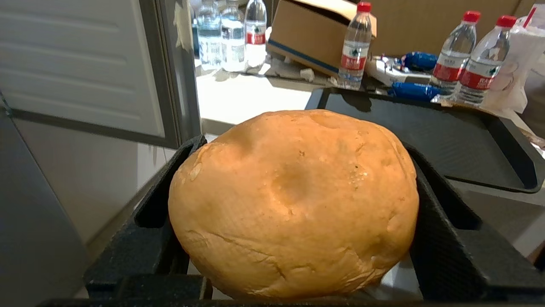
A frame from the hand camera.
distance camera the spot at x=404, y=173
Answer:
3.2 inches
How far from the camera would you say the spot at x=124, y=268 is?
Answer:
2.5 inches
Camera distance of the round orange-brown bread roll seen at x=294, y=200?
Answer:
2.8 inches
Find the distance between the spot at x=396, y=180 and the round orange-brown bread roll seen at x=294, y=200.
Answer:
1.2 inches
How far away from the viewer does the spot at x=464, y=186 sit?
Answer:
17.4 inches
